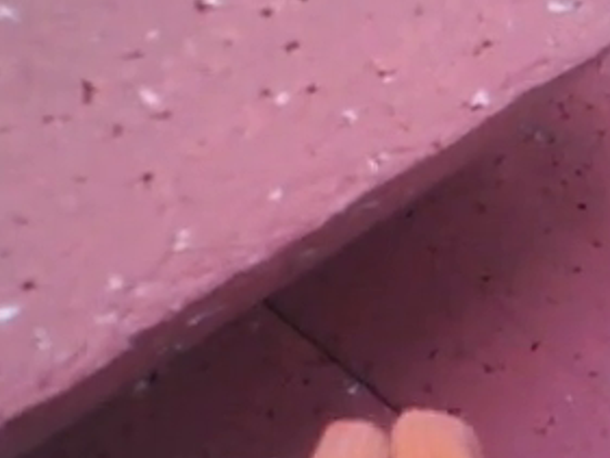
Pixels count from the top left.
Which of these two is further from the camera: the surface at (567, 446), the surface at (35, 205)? the surface at (567, 446)
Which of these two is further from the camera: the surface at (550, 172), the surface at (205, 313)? the surface at (550, 172)
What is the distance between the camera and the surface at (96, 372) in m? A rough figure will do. roughly 0.11 metres
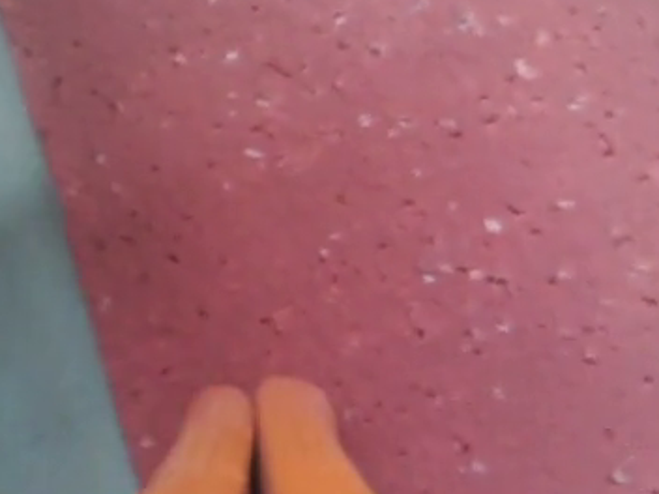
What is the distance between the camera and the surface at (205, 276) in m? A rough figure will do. roughly 0.13 metres
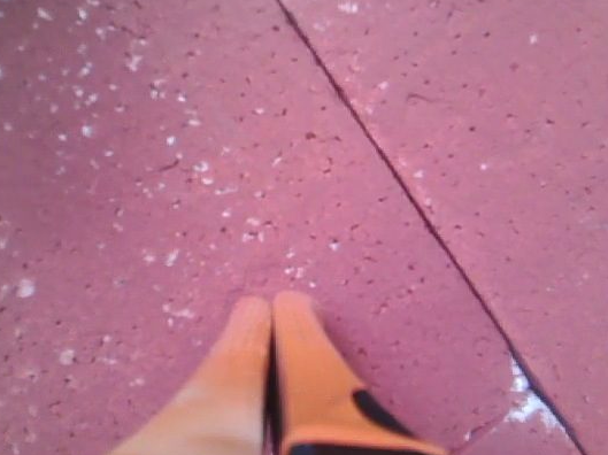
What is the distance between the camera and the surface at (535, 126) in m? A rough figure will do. roughly 0.15 metres
